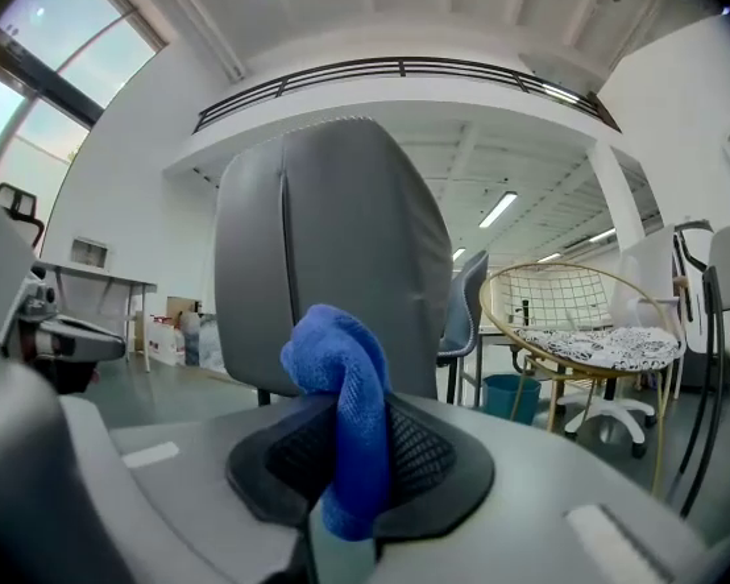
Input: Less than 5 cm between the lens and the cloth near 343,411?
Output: nope
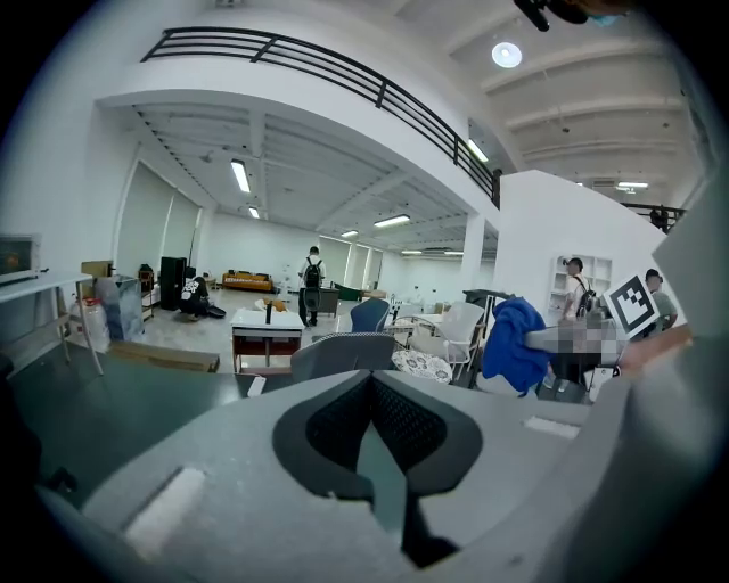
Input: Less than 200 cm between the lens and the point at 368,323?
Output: yep
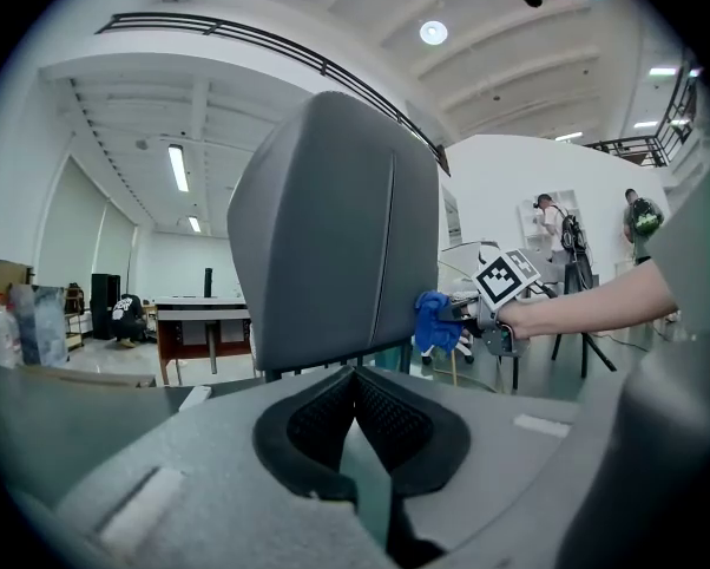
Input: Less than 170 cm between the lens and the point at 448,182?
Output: nope
